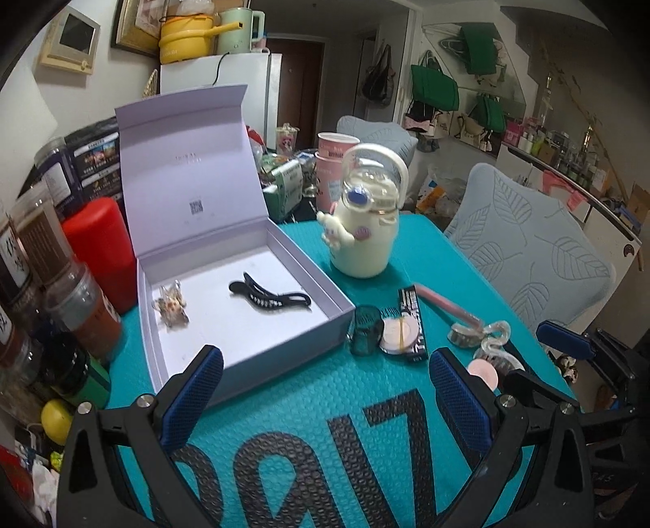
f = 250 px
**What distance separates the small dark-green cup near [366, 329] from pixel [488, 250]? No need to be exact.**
41 cm.

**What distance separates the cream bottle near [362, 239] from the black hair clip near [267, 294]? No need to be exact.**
14 cm.

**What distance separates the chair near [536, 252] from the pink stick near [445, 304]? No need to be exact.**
29 cm.

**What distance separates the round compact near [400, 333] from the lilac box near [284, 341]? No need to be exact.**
14 cm.

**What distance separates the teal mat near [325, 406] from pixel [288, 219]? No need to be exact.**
39 cm.

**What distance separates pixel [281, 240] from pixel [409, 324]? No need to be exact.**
22 cm.

